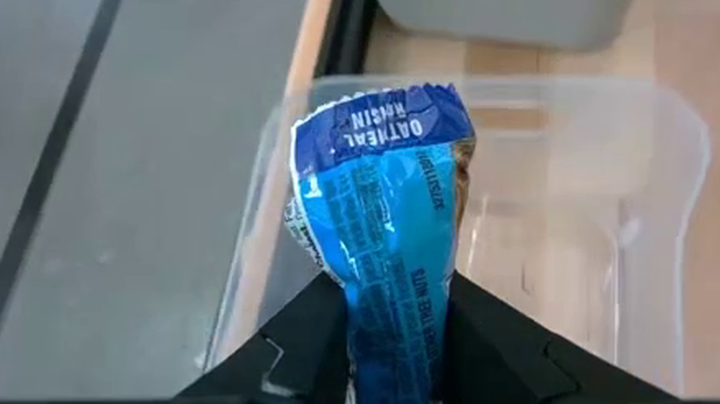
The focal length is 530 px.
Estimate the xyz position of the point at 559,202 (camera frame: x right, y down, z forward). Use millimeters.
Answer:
(88, 0, 238)

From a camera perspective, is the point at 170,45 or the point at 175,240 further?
the point at 170,45

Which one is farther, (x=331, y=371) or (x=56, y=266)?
(x=56, y=266)

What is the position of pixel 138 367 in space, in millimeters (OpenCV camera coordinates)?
(-490, 366, 1161)

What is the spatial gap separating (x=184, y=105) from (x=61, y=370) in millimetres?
709

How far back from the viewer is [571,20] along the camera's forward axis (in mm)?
240

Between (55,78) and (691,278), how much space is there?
1.750m

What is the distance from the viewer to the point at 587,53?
260 mm

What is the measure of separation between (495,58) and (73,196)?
1.384m

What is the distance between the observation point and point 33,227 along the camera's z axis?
137.3 centimetres

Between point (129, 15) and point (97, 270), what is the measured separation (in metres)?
0.792

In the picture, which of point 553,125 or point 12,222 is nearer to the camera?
point 553,125

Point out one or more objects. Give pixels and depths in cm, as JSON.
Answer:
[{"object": "blue bar", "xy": [390, 248], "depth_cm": 8.5}]

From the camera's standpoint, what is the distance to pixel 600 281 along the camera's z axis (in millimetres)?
222

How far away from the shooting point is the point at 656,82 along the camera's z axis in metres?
0.247

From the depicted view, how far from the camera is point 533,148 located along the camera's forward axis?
0.818ft

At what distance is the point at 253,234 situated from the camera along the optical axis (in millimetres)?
229

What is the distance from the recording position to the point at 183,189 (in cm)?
130.1
